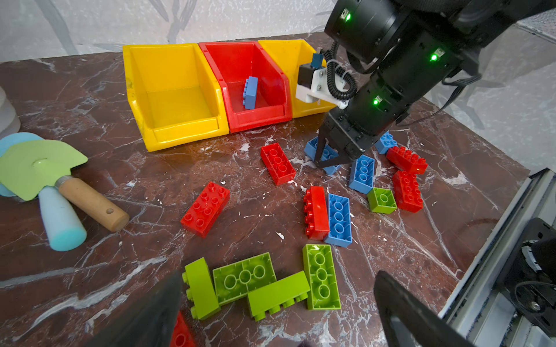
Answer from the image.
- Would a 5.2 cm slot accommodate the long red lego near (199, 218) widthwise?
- Yes.
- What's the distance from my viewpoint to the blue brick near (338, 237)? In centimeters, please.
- The z-distance from the camera to the blue brick near (338, 237) is 26.6 cm.
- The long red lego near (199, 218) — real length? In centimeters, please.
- The overall length of the long red lego near (199, 218) works out to 6.3 cm.
